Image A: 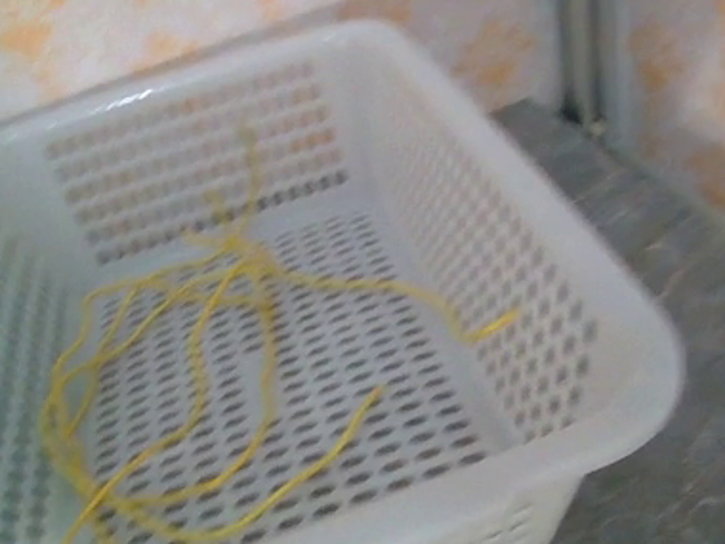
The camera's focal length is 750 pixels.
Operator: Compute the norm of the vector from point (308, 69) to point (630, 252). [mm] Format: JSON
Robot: {"value_mm": 215}
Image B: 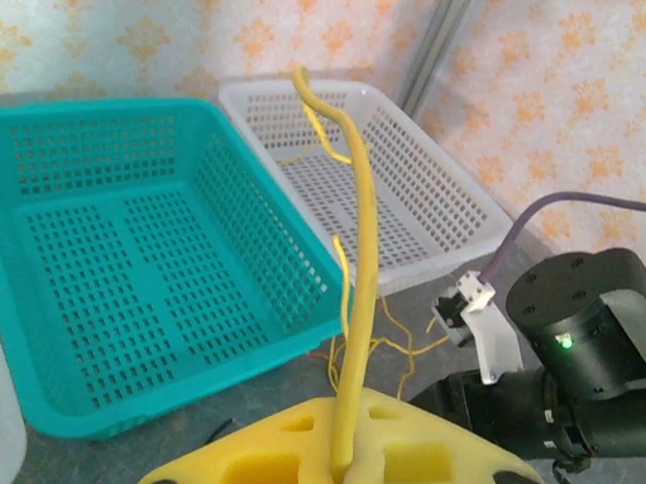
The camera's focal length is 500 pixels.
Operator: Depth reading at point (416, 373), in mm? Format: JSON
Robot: {"value_mm": 536}
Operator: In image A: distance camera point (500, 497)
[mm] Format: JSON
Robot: {"value_mm": 174}
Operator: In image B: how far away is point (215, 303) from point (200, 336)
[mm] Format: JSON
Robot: {"value_mm": 43}
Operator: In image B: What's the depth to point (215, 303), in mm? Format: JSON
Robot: {"value_mm": 521}
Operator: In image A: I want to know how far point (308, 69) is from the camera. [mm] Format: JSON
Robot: {"value_mm": 451}
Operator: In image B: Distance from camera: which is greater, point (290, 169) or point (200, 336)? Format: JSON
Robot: {"value": "point (290, 169)"}
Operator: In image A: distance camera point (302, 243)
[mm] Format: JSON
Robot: {"value_mm": 457}
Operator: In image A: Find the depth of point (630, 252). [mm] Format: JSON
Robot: {"value_mm": 394}
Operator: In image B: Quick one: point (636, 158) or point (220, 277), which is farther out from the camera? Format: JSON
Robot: {"value": "point (636, 158)"}
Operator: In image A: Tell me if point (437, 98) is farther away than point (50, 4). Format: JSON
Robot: {"value": false}
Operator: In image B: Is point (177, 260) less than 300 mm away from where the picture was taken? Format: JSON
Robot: {"value": false}
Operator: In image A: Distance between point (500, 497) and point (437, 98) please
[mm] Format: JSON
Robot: {"value_mm": 222}
